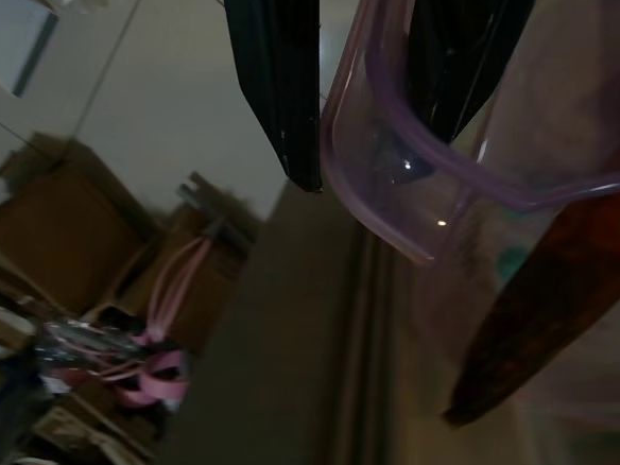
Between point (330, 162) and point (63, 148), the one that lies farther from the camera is point (63, 148).
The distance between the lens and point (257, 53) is 71 millimetres.
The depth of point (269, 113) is 79 millimetres.
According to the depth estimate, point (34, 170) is 863 millimetres from the camera.
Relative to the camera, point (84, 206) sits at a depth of 823 millimetres.
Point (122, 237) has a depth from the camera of 842 millimetres.
